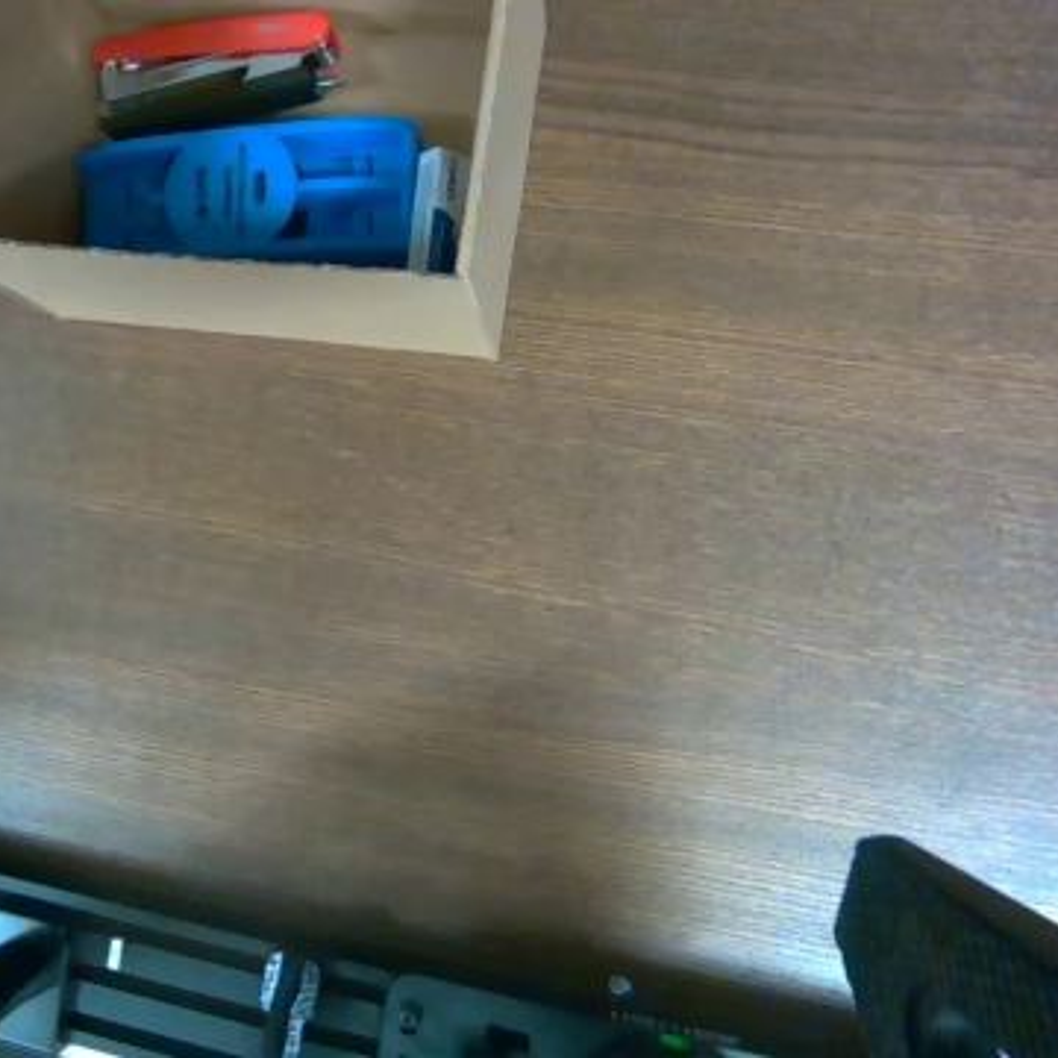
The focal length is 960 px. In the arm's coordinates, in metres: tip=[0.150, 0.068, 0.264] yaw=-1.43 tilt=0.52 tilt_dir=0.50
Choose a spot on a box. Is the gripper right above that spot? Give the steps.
Box: pixel (442, 57)
Where the gripper would land: (532, 656)
Offset right in the image ≈ -0.037 m
Offset up in the image ≈ 0.241 m
Image right, in the arm's axes = (cos(yaw), sin(yaw)) = (cos(-1.43), sin(-1.43)) = (0.140, -0.990)
Image up, in the arm's axes = (-sin(yaw), cos(yaw)) = (0.990, 0.140)
Move = offset right × image right + offset up × image up = -0.037 × (0.140, -0.990) + 0.241 × (0.990, 0.140) = (0.233, 0.070) m
Target = tip + move = (0.150, 0.068) + (0.233, 0.070) = (0.383, 0.138) m
Distance to move = √(0.233² + 0.070²) = 0.243 m
Lined up (within 0.02 m)? 0.243 ≥ 0.02, so no
